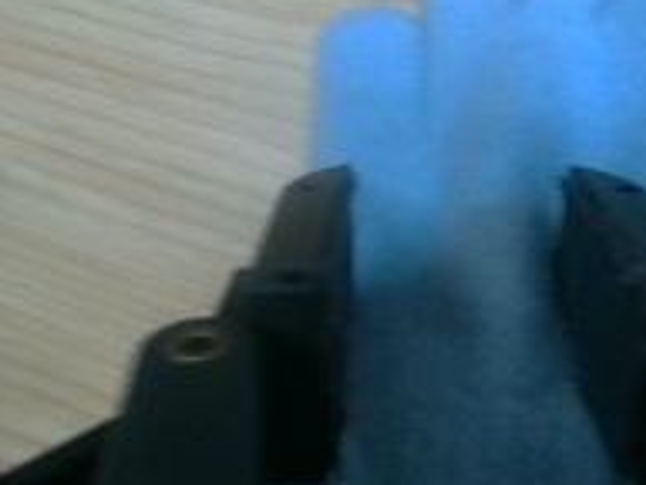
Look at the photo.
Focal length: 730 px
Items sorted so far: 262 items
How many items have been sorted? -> So far, 262 items have been sorted.
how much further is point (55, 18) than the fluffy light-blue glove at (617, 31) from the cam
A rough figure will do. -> My estimate is 59 millimetres.
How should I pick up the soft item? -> Pinch a fold of the fabric gently and lift it slowly so it doesn't slip out.
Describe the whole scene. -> A fuzzy blue fabric piece, probably a glove, lies on a pale surface with a wood grain. Black gripper fingers reach in from the bottom and right, on either side of the fabric. The image is a bit blurry, and the fabric looks brighter toward the top.
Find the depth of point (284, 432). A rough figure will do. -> 77 millimetres.
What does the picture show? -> A soft blue fabric item that looks like a glove lies on a wood-grain surface between two black gripper fingers.
